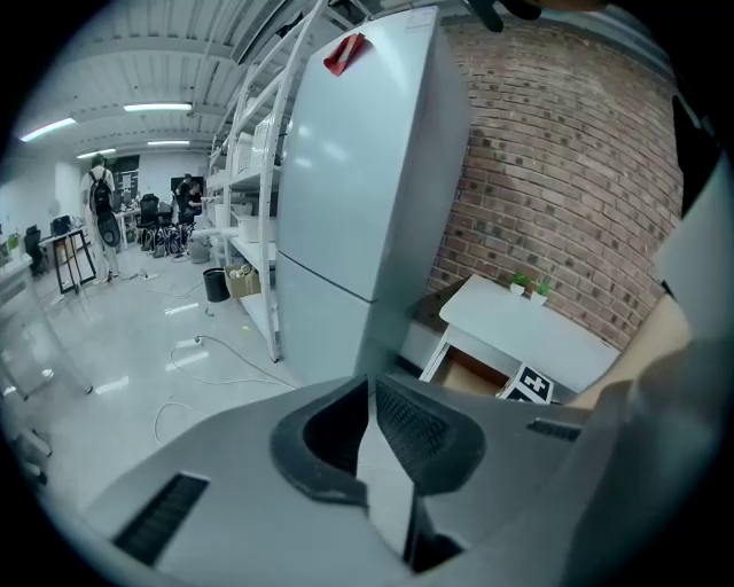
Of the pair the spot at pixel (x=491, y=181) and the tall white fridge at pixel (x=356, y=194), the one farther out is the spot at pixel (x=491, y=181).
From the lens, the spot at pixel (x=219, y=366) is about 30 inches away.
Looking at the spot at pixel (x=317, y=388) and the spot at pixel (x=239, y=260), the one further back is the spot at pixel (x=239, y=260).
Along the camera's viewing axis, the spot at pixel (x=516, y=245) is 24 inches out.
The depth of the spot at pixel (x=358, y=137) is 12 inches.
